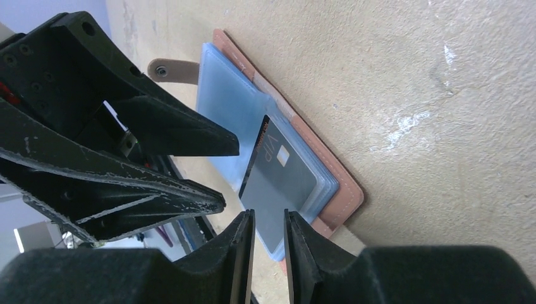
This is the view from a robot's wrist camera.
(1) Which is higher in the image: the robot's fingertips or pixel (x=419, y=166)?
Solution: pixel (x=419, y=166)
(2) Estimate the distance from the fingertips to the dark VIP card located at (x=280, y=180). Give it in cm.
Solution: 3.0 cm
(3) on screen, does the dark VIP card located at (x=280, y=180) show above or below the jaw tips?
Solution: above
